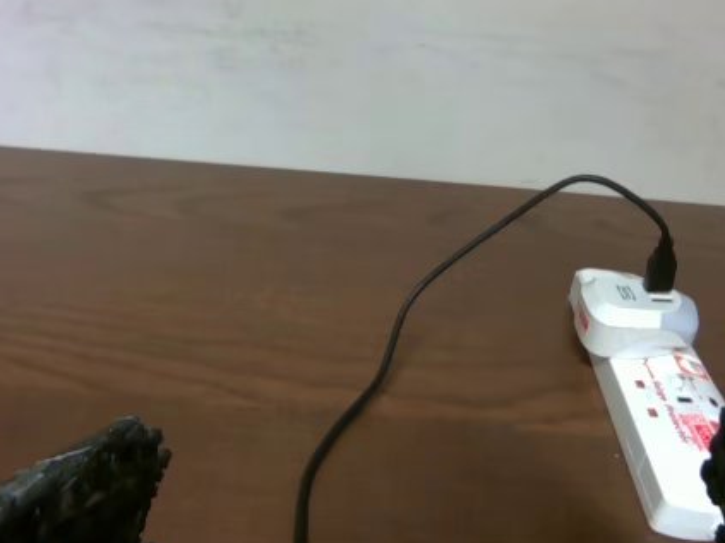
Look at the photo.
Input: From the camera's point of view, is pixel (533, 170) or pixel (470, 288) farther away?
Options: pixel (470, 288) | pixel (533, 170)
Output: pixel (533, 170)
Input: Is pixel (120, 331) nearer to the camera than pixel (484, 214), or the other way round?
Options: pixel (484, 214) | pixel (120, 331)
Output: pixel (120, 331)
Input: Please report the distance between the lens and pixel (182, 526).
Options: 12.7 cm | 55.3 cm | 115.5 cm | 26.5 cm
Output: 26.5 cm
